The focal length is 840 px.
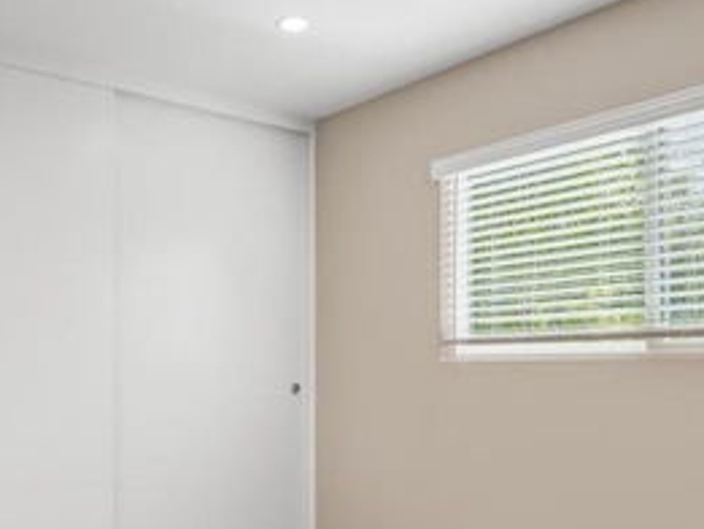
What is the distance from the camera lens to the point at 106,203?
384 centimetres

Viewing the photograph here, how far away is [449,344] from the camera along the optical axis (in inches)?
153

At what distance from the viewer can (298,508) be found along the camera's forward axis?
176 inches

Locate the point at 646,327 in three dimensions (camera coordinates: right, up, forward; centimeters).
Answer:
(105, -25, 317)

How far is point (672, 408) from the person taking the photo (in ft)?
10.1

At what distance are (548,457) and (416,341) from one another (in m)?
0.89

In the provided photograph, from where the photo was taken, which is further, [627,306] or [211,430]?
[211,430]

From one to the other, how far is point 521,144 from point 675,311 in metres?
0.95

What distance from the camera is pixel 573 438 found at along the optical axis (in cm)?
334

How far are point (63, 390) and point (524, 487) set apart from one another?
203cm

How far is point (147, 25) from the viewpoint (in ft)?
11.2

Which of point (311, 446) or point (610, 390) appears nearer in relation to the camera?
point (610, 390)

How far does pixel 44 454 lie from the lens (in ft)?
11.4

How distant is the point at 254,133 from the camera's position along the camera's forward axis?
4538 mm

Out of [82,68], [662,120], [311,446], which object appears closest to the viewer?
[662,120]

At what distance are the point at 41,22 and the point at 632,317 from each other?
99.5 inches

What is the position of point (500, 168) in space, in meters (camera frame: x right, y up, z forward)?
(0.61, 0.39, 3.77)

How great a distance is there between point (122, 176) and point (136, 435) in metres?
1.23

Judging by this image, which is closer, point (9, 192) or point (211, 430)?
point (9, 192)

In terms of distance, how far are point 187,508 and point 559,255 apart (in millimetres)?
2112

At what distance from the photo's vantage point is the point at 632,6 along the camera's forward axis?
3352 mm

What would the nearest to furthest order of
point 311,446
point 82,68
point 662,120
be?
1. point 662,120
2. point 82,68
3. point 311,446

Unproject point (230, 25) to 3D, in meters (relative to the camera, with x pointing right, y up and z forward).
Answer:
(-0.50, 0.93, 3.45)
